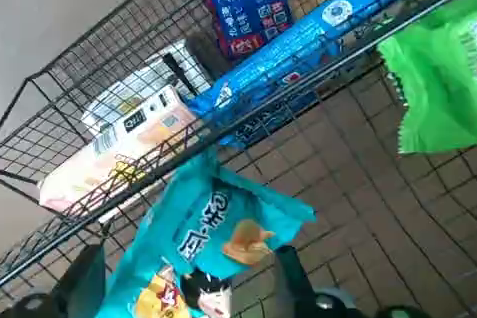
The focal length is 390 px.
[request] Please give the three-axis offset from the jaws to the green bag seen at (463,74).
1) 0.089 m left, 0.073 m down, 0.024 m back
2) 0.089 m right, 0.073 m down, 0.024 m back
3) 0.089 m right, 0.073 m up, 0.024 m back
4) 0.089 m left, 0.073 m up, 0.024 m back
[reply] 3) 0.089 m right, 0.073 m up, 0.024 m back
